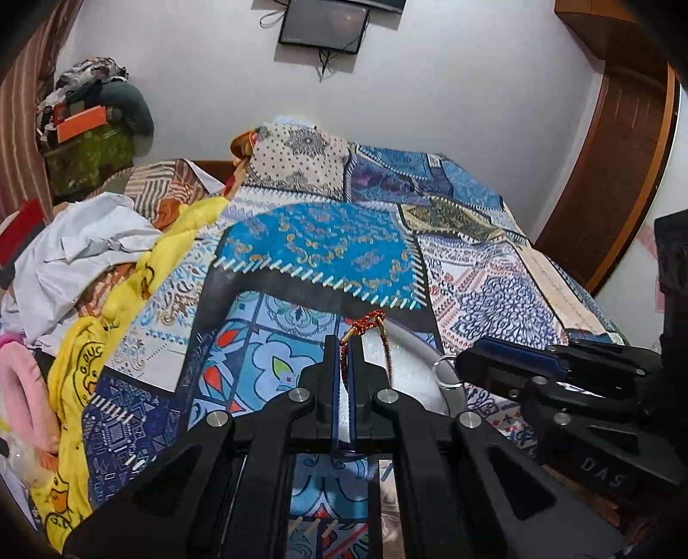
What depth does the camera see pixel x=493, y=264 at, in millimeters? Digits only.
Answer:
306
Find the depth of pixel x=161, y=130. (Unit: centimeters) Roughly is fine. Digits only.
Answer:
106
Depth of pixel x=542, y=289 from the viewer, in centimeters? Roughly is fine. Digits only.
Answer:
28
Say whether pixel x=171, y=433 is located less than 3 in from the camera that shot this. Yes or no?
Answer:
No
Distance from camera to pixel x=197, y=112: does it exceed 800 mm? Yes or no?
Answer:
Yes
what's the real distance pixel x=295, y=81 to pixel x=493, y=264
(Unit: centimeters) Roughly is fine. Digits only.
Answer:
130
